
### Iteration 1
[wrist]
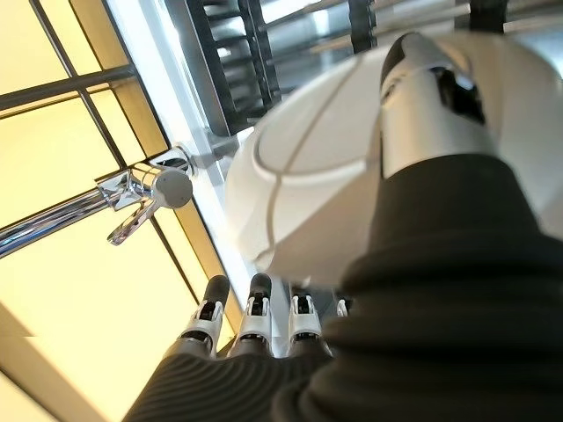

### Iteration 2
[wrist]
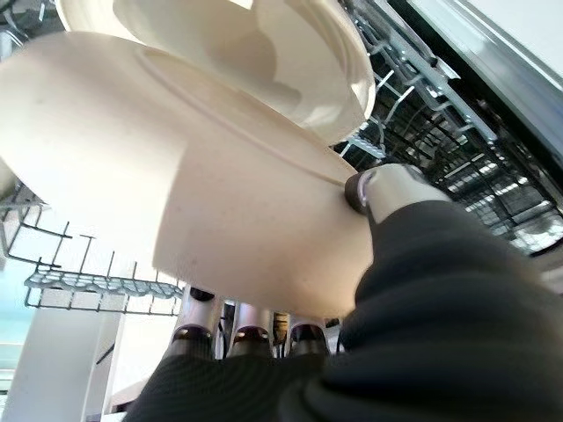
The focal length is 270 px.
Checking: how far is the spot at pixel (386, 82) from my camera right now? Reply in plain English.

About 302 mm.

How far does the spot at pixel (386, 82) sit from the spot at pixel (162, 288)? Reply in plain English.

Best guess: 426 mm.

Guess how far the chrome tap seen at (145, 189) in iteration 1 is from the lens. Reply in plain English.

Approximately 285 mm.

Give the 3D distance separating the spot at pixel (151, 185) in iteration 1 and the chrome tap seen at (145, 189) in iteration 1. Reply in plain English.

Close to 9 mm.

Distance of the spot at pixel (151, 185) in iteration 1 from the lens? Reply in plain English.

That's 282 mm.

